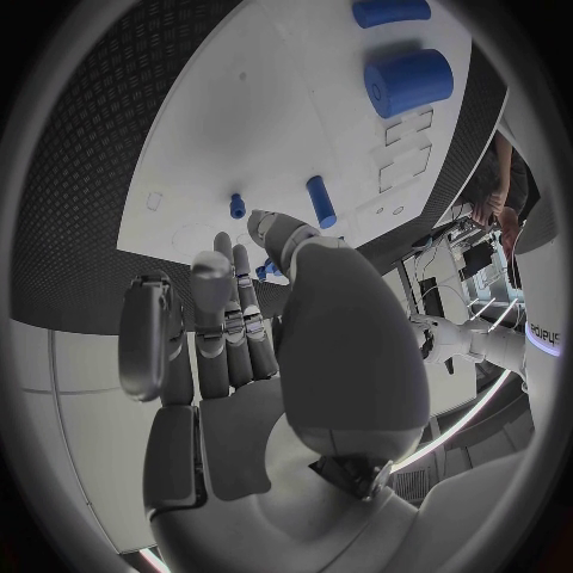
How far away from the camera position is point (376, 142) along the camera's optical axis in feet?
0.373

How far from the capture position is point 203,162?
10.0cm

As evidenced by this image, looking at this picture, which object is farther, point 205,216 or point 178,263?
point 178,263

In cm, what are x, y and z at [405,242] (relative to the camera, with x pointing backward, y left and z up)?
(-48.8, -46.6, 13.1)

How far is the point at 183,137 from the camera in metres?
0.078

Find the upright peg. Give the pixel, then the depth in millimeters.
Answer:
(320, 201), 130 millimeters

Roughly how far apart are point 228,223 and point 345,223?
0.176 metres

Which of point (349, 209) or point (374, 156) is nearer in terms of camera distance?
point (374, 156)

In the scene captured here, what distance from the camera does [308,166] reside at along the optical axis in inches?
5.01

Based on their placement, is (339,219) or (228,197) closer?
(228,197)

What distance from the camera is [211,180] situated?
0.383 ft

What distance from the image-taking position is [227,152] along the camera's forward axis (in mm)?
100

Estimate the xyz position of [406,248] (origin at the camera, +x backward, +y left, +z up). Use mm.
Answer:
(-579, -558, 134)

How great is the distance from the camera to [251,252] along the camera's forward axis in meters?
0.242

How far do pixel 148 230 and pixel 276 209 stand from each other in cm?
14.4

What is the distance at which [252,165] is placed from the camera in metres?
0.115

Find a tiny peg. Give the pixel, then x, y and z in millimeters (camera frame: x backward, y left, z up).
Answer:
(238, 207), at (-132, 38, 56)

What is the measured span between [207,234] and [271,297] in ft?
1.346

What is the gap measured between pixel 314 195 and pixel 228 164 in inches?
3.02
